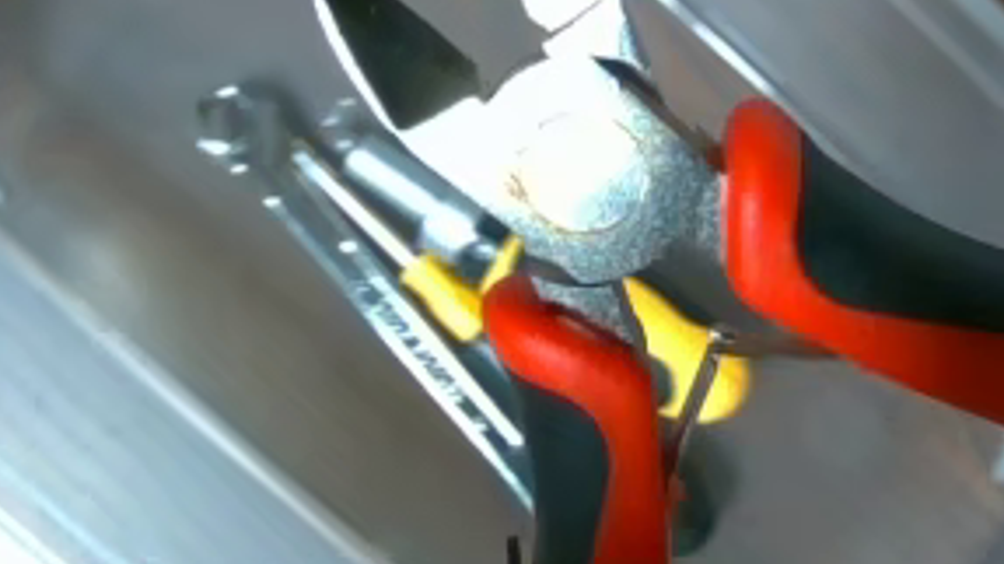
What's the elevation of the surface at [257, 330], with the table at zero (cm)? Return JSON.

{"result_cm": 0.0}

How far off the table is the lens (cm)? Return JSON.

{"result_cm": 29.7}

